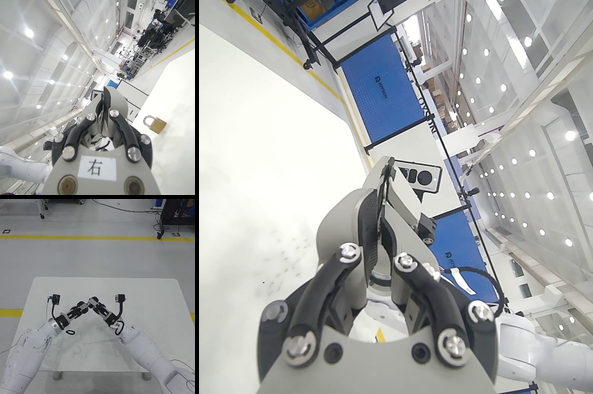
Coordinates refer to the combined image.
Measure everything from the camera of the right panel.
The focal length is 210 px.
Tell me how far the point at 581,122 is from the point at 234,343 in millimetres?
5985

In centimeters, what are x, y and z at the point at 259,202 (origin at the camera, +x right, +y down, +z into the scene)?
(-18.2, 0.6, 26.3)

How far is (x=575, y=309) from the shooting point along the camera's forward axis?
4658mm

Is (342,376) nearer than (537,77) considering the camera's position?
Yes

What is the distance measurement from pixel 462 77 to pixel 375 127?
15.747ft

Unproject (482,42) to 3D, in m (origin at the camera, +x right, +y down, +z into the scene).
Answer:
(2.202, -3.889, 5.427)

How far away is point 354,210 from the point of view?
0.341 ft

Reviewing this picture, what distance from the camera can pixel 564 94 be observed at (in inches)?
179.03

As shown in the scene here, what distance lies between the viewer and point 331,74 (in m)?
3.00

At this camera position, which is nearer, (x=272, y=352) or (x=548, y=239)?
(x=272, y=352)

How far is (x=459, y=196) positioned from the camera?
3140 mm

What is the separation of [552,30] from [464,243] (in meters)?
4.18

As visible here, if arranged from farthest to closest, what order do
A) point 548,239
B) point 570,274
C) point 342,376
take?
point 548,239 → point 570,274 → point 342,376

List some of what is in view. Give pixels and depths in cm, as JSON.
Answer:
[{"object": "key", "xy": [384, 189], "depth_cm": 14.1}]

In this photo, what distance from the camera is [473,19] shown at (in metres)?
5.32

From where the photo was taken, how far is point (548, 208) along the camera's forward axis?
5.61 meters

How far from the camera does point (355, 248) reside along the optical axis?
3.58 inches

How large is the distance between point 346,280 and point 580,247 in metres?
6.58
